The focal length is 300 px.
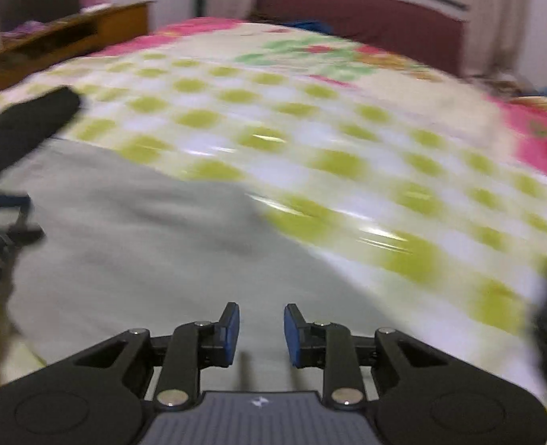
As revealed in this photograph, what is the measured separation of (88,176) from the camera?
28.2 centimetres

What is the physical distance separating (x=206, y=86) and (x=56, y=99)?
0.282 meters

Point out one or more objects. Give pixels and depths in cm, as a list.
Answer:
- wooden headboard (44, 48): 94.5 cm

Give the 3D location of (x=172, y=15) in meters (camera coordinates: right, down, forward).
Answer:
(-0.806, -1.730, 1.909)

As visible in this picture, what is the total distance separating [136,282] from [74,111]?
1.309ft

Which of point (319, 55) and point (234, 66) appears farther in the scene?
point (319, 55)

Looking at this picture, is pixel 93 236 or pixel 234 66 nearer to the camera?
pixel 93 236

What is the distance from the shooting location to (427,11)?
1372 mm

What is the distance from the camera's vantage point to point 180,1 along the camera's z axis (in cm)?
188.1

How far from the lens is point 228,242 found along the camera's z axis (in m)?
0.236

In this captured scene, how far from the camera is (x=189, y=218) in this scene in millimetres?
253

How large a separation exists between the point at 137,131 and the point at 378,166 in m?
0.320

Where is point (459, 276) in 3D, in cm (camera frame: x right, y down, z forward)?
(17.1, 4.6, 23.1)

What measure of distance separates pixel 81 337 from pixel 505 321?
0.358 metres

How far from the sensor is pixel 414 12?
1420 millimetres

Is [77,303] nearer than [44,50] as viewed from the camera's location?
Yes

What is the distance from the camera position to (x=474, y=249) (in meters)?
0.263

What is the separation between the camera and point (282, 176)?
12.52 inches
